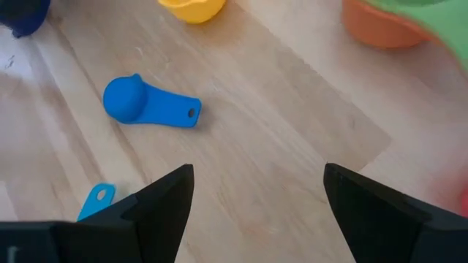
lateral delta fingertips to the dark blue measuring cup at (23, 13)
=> Left: 25.3 cm.
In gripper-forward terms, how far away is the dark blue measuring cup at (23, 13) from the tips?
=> 20.4 cm.
